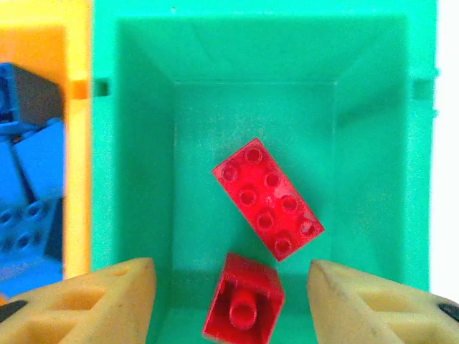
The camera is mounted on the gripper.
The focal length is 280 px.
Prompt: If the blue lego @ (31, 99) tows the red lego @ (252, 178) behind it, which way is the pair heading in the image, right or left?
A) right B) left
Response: B

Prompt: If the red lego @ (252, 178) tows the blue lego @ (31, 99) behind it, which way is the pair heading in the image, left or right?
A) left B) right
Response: B

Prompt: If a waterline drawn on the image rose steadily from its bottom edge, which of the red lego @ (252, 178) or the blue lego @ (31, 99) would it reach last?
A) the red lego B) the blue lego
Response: B

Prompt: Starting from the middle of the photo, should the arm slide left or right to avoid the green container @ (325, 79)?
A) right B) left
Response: B

